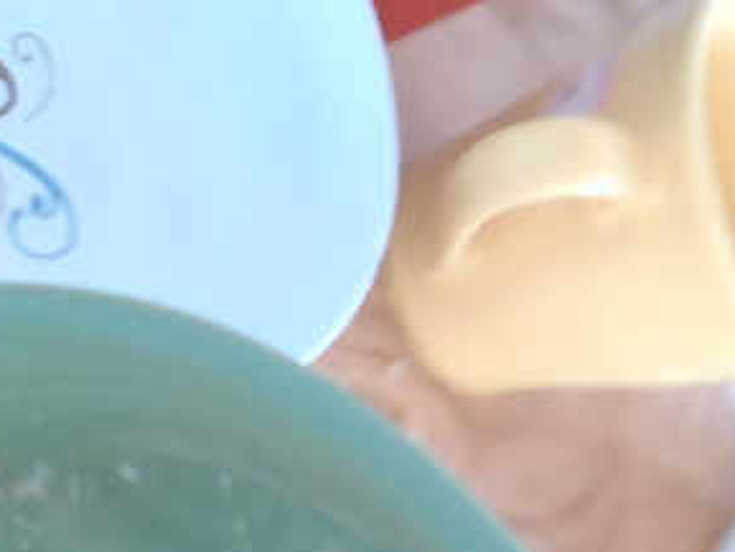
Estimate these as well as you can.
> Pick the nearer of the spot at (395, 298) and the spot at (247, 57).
spot at (247, 57)
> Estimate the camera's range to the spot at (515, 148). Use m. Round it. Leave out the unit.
0.36
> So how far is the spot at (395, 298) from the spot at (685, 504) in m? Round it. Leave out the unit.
0.16
